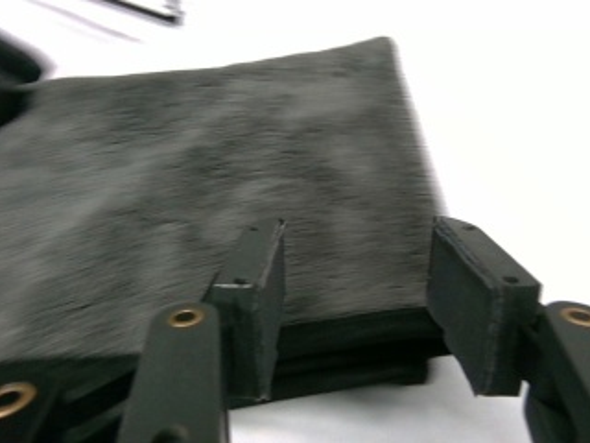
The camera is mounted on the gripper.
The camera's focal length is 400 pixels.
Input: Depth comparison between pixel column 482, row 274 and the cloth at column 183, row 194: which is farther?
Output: The cloth at column 183, row 194.
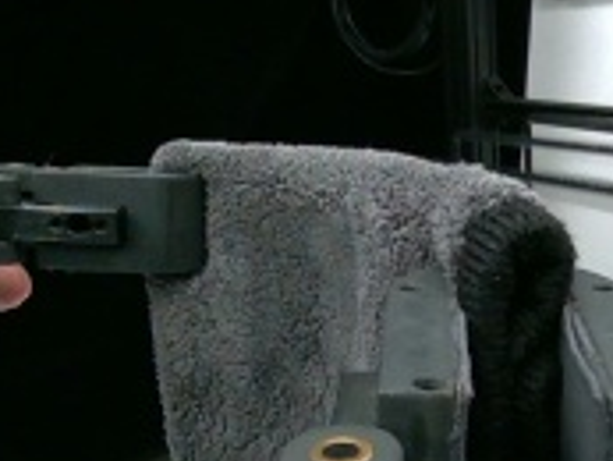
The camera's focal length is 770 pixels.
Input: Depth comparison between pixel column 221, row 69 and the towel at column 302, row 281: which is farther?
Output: Pixel column 221, row 69.
